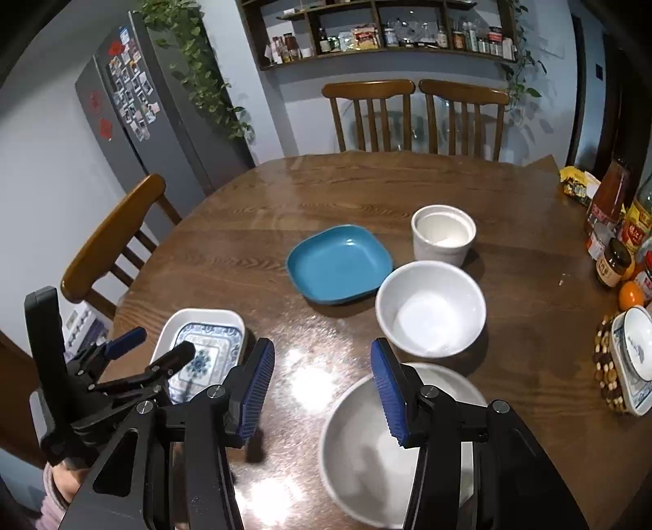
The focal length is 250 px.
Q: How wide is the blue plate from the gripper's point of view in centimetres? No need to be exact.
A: 13 cm
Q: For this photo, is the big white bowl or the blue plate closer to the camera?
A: the big white bowl
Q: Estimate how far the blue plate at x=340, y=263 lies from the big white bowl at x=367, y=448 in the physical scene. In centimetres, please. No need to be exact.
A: 24 cm
